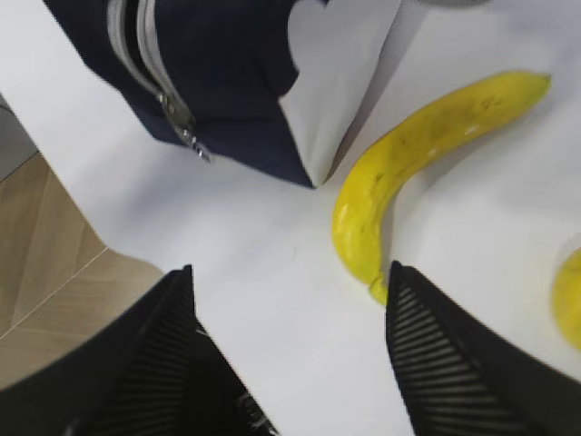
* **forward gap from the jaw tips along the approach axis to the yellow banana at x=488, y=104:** 0.200 metres
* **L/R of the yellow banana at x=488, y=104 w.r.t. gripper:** Right
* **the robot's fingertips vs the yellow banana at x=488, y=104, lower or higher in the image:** Lower
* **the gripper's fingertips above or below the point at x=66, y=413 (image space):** Above
